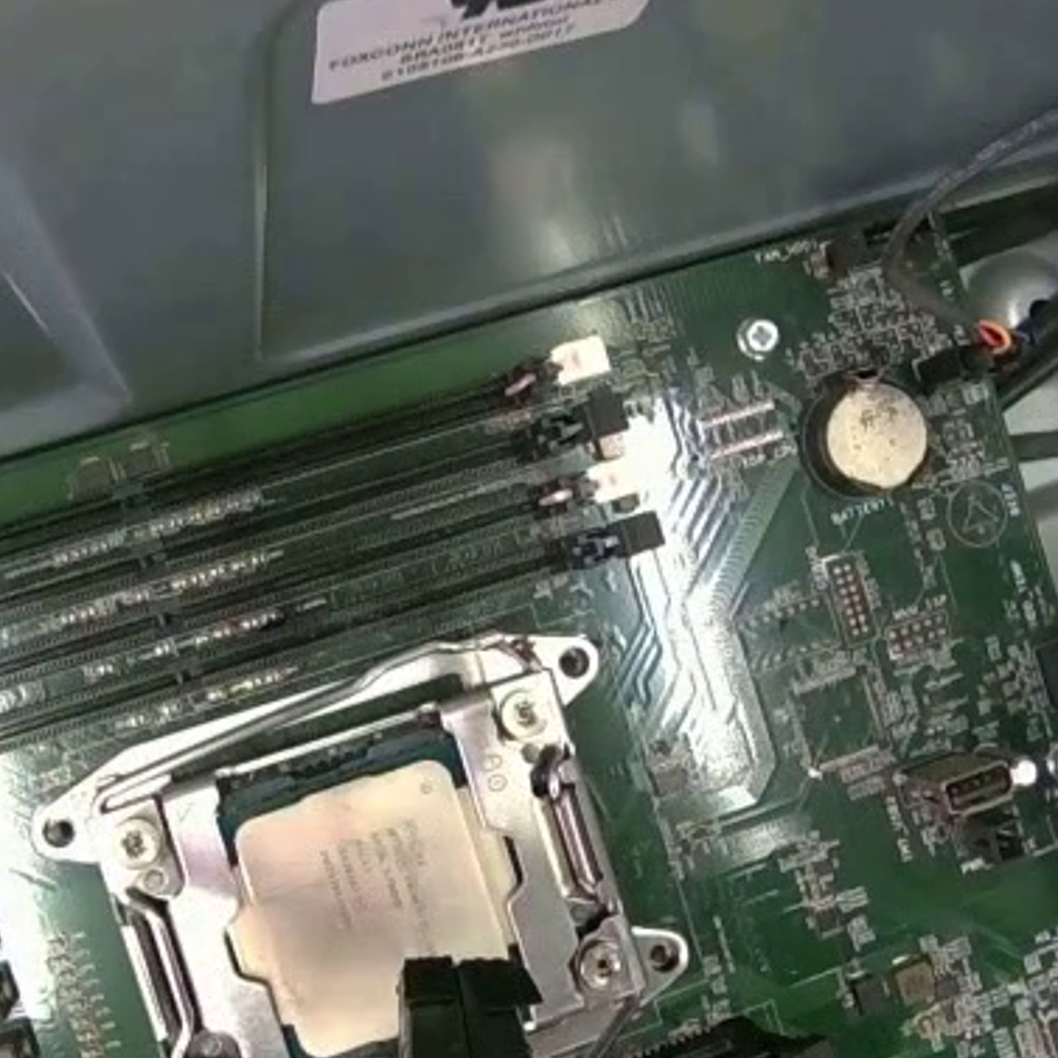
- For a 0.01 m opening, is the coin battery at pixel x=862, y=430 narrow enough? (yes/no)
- no
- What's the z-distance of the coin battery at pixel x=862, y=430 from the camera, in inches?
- Around 8.0 in.
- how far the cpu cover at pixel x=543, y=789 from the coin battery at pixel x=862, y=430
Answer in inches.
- Roughly 3.5 in in a straight line.
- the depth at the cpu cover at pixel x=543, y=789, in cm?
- 19.4 cm, roughly.
